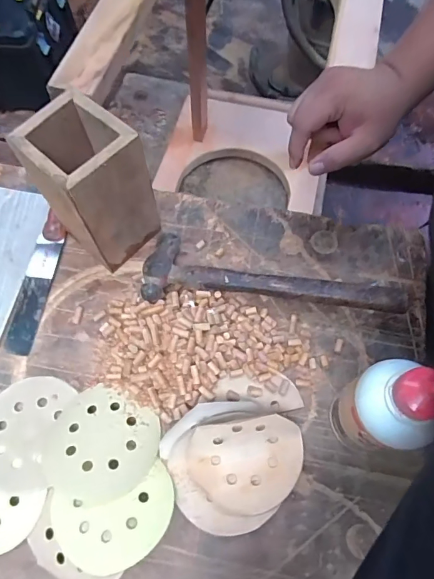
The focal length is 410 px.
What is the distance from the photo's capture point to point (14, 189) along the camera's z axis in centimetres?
56.7

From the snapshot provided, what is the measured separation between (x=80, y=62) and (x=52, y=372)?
1.230 ft

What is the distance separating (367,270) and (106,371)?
0.343 m

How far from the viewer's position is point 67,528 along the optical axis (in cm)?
39.7

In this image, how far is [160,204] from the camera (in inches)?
22.22

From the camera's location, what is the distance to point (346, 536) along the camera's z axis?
1.359 feet

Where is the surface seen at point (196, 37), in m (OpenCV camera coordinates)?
(-0.040, -0.488, 0.801)

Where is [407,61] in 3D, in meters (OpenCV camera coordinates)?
(0.184, -0.220, 0.401)

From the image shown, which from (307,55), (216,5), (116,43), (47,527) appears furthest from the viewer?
(216,5)

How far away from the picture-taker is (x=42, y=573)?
1.333 ft

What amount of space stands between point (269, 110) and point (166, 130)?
0.872ft

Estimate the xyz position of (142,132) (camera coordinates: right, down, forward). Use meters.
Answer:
(-0.189, -0.402, 1.059)

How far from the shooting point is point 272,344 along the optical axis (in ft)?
1.595

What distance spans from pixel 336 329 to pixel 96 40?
46.5 cm

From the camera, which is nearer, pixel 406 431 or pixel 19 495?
pixel 406 431

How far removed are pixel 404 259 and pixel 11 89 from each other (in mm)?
1708

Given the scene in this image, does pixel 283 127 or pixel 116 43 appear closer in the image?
pixel 116 43

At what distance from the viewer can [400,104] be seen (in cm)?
41.0

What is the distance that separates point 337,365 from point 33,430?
34.7 centimetres

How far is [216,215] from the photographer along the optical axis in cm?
55.9

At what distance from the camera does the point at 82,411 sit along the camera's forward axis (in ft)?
1.477

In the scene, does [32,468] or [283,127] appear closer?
[32,468]

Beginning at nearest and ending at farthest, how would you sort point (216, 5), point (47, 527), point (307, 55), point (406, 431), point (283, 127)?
1. point (406, 431)
2. point (47, 527)
3. point (283, 127)
4. point (307, 55)
5. point (216, 5)
